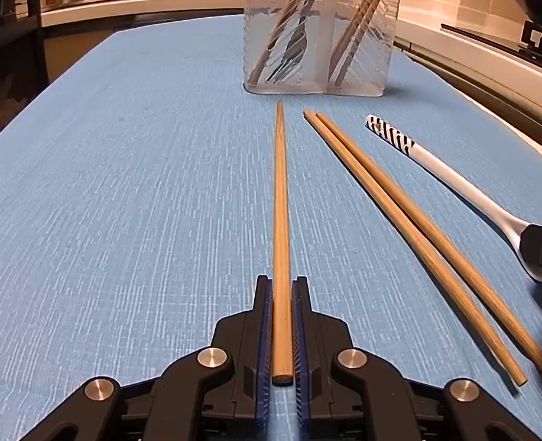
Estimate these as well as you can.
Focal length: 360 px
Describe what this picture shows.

Slim wooden sticks and a white utensil lie on a blue surface in front of a translucent container holding more sticks, with dark gripper fingers reaching in from the bottom edge.

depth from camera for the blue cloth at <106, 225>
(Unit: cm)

16.2

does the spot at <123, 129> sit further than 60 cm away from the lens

no

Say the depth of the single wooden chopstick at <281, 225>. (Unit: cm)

16.5

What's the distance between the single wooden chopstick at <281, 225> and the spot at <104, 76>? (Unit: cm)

32.0

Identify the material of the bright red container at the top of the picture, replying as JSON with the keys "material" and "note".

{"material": "looks like clear or translucent plastic", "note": "The container at the top is not bright red; it is whitish and see-through."}

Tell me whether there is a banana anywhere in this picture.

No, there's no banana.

